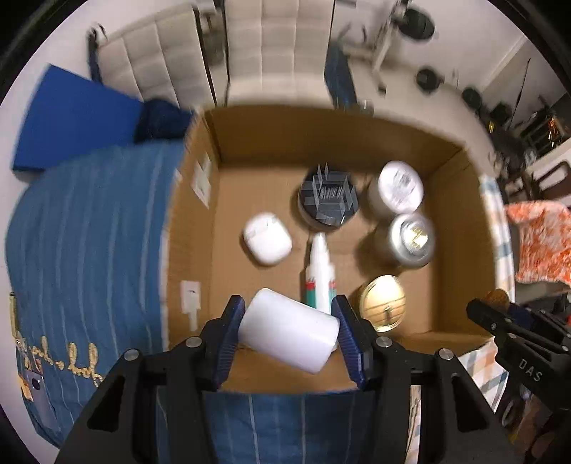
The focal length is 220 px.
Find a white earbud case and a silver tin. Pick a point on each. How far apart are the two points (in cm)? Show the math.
White earbud case: pixel (267, 238), depth ≈ 24.8 cm
Silver tin: pixel (407, 241), depth ≈ 21.5 cm
Gap in the image plane ≈ 15.5 cm
Depth gap = 24.8 - 21.5 = 3.3 cm
Distance = sqrt(gap in the image plane^2 + depth gap^2) = sqrt(15.5^2 + 3.3^2) = 15.8 cm
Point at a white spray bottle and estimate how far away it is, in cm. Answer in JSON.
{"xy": [318, 275], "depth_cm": 23.3}
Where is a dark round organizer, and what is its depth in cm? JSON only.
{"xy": [328, 200], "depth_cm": 25.6}
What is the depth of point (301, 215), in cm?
28.2
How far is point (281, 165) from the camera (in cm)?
29.7
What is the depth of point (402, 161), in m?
0.276
